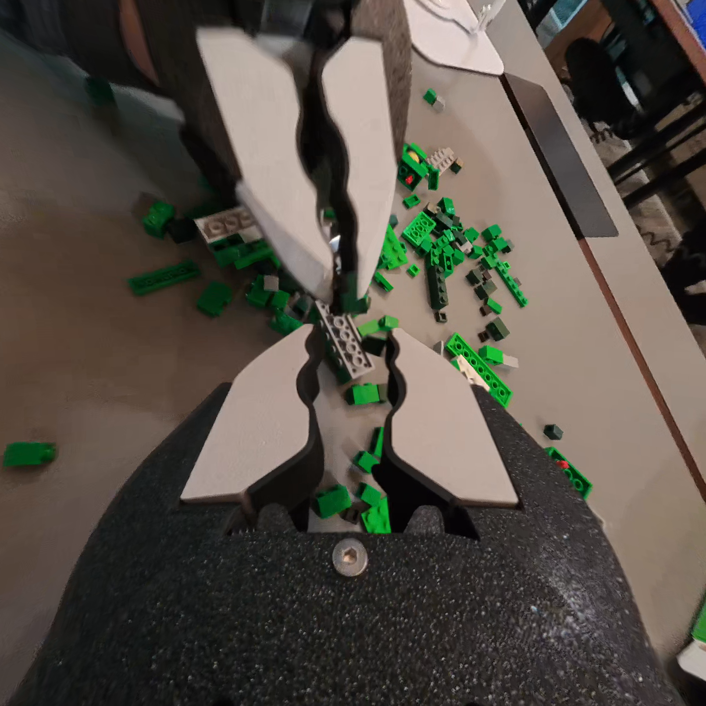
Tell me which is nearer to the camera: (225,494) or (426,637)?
(426,637)

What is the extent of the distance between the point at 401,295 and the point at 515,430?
0.490 feet

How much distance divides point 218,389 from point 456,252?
214 mm

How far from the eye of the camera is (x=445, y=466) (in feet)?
0.225

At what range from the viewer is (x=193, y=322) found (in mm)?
151

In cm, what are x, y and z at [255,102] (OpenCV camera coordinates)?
(-3.2, -8.2, 9.7)

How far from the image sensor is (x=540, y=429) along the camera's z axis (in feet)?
0.760

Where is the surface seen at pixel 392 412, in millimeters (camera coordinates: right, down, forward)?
(11, 17, 83)

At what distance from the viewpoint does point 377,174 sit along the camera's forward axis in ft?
0.385

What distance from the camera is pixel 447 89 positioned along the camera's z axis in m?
0.325

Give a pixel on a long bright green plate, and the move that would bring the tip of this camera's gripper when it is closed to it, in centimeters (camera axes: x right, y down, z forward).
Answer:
(481,368), offset (9.5, 2.1, 7.6)

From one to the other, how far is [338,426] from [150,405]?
0.092 m

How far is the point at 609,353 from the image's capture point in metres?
0.303

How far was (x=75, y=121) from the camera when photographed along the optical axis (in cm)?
15.6

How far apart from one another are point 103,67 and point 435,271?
0.208 metres

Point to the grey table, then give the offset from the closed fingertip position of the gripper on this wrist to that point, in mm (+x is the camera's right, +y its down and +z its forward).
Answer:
(95,343), offset (-115, 6, -11)

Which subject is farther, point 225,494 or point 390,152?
point 390,152

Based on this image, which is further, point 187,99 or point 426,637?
point 187,99

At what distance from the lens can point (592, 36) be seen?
1.890 m
